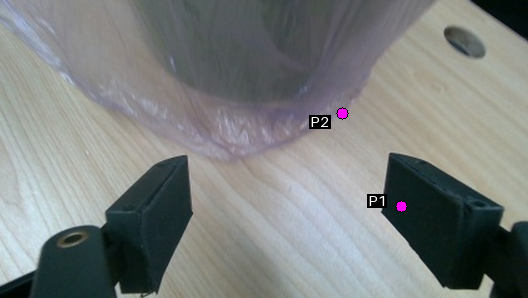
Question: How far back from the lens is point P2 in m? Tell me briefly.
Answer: Approximately 0.209 meters.

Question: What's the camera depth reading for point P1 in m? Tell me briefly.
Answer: 0.086 meters or so.

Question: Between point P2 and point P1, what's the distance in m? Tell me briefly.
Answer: That's roughly 0.132 meters.

